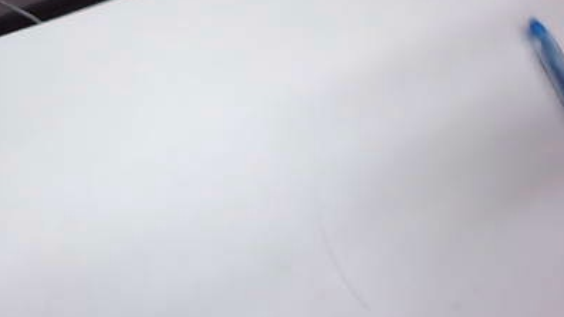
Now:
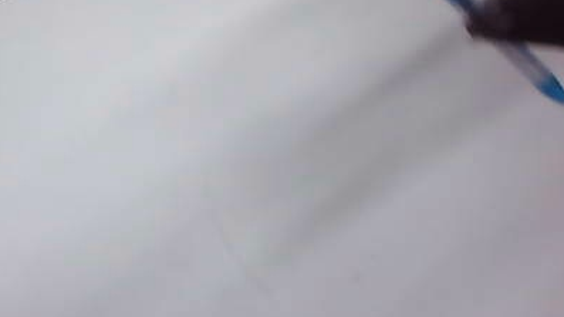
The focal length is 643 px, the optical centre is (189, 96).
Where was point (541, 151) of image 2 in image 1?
out of view
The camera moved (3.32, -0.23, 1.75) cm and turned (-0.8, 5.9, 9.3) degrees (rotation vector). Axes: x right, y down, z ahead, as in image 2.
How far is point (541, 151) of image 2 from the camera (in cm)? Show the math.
Match in image 1: out of view, so can't triangulate
Depth ≈ 42.0 cm
